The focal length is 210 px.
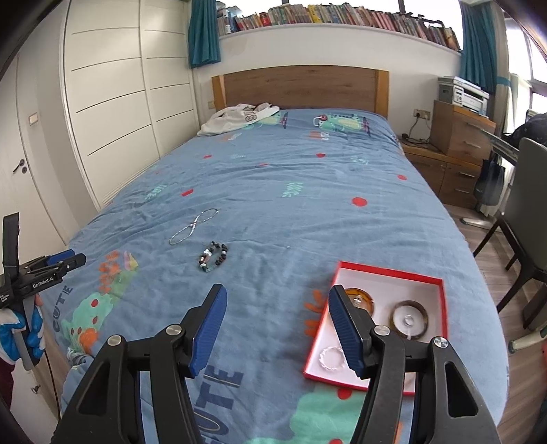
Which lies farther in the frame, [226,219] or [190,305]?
[226,219]

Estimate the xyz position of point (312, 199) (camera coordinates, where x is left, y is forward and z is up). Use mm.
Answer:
(-108, 580, 62)

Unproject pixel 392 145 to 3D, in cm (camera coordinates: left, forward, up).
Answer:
(-69.6, 106.4, 46.0)

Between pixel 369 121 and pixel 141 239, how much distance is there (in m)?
1.43

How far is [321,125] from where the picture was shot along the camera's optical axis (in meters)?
1.27

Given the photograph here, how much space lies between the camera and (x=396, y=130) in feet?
5.02

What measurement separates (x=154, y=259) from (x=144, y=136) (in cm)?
134.5

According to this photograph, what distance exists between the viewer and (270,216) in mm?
525

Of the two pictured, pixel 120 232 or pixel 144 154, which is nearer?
pixel 120 232

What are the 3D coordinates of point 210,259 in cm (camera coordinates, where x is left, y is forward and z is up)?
(13.1, 42.7, -7.7)

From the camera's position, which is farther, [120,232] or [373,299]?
[120,232]

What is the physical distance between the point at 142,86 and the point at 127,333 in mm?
1671

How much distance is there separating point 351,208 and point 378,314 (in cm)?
30.6

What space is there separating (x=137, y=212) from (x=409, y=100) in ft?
6.70

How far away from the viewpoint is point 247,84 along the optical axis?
63.39 inches

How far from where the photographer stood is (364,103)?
144.4 centimetres

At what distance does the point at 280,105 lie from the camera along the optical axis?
1651 mm

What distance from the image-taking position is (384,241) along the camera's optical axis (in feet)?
1.38

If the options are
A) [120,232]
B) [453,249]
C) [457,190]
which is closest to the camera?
[453,249]

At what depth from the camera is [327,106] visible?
1549 millimetres

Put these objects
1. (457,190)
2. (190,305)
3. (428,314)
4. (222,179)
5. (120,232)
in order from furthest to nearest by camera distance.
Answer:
(457,190) → (222,179) → (120,232) → (190,305) → (428,314)

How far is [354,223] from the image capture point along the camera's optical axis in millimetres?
480

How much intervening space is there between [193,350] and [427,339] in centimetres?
34.6
